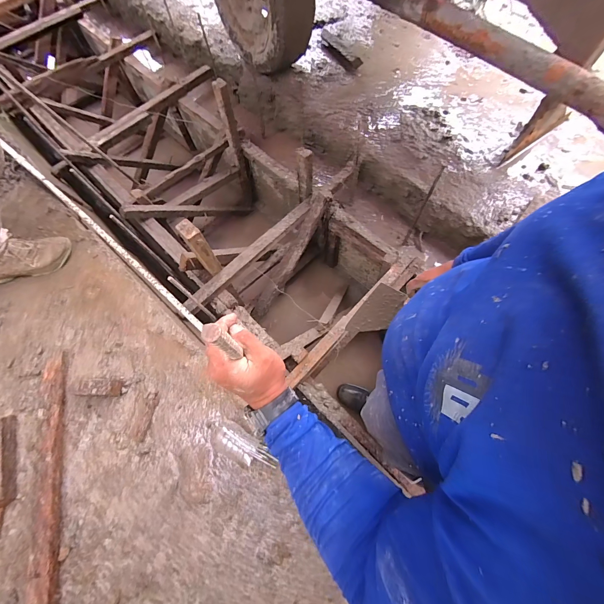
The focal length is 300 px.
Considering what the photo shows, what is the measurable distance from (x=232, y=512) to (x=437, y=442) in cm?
71.5

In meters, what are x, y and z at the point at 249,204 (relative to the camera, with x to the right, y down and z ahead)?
(-0.310, -0.570, 1.736)

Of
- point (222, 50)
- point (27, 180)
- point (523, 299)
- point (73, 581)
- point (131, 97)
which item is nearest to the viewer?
point (523, 299)

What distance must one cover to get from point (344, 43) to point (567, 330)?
1.778 meters

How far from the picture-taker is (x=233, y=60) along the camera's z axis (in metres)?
1.469

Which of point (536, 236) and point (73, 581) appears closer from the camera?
point (536, 236)

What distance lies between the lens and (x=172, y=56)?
168.7 cm

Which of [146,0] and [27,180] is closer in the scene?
[27,180]

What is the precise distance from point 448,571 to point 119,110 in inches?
96.79

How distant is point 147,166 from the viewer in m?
1.528

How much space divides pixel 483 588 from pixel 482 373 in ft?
0.399

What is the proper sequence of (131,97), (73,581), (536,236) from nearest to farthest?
(536,236) → (73,581) → (131,97)

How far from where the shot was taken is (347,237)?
48.24 inches

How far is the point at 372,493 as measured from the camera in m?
0.337

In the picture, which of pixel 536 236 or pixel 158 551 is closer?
pixel 536 236

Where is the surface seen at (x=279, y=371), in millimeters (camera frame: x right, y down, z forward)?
(-29, 90, 379)

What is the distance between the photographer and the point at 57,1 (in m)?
1.765

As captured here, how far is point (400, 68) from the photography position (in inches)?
55.42

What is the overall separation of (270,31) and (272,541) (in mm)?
1696

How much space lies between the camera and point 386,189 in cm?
127.4

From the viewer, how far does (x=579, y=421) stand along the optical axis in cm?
15.5

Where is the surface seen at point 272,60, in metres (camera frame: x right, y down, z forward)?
(-0.128, -1.042, 1.273)

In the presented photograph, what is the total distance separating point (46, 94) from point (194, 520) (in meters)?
2.031
